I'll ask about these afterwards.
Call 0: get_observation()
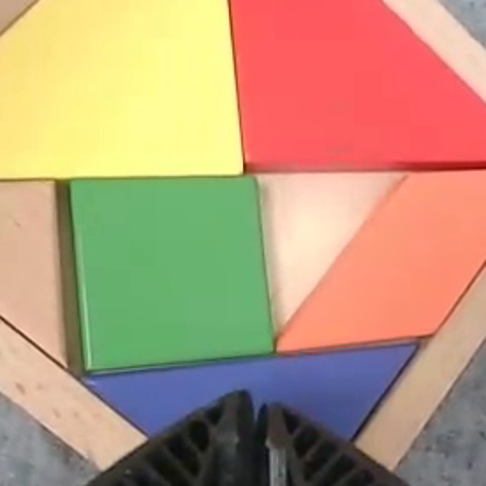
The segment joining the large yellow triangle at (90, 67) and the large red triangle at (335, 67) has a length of 2.0 inches.
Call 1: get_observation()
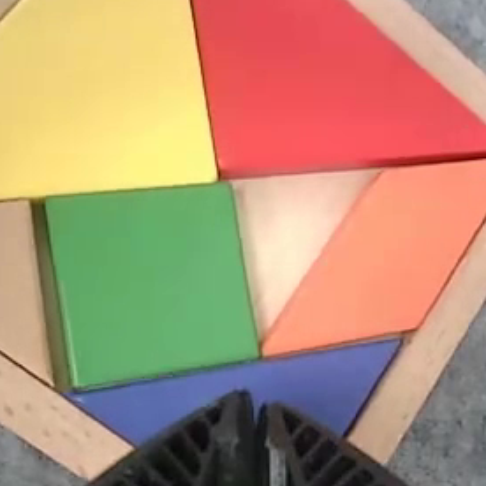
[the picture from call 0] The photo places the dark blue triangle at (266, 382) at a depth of 6.1 inches.
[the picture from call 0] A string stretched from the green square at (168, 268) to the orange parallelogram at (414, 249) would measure 2.1 inches.
